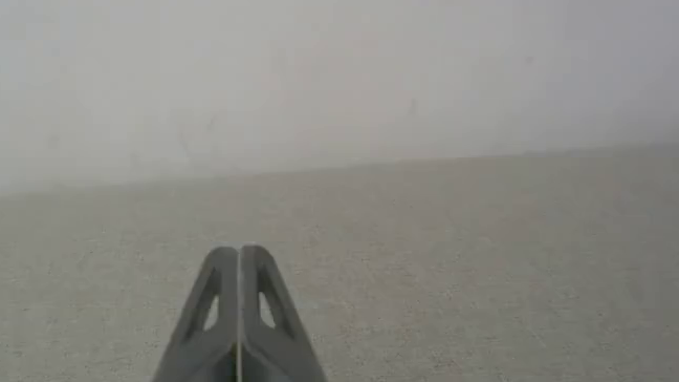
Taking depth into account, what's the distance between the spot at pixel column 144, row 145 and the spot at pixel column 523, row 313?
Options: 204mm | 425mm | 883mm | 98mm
425mm

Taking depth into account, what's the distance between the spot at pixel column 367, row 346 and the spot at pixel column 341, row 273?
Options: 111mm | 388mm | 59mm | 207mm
59mm

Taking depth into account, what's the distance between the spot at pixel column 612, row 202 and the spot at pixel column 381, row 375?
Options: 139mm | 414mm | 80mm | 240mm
240mm

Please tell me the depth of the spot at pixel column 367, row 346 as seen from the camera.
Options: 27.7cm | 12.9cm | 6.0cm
27.7cm

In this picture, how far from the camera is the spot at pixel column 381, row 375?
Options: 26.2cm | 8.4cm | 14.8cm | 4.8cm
26.2cm

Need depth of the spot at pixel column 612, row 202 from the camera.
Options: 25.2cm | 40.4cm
40.4cm

